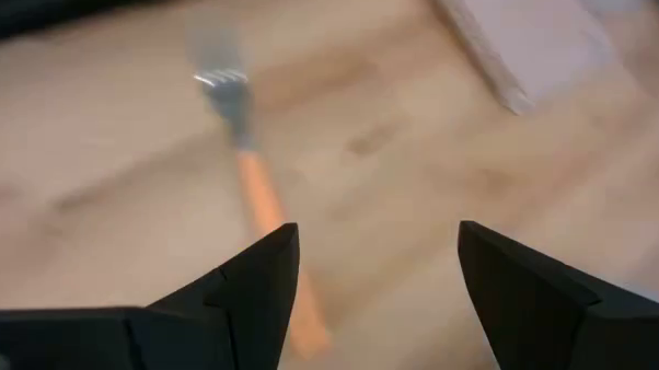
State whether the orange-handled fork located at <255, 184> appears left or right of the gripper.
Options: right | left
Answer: left
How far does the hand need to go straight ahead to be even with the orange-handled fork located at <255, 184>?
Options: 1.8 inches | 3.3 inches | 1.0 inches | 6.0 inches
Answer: 3.3 inches
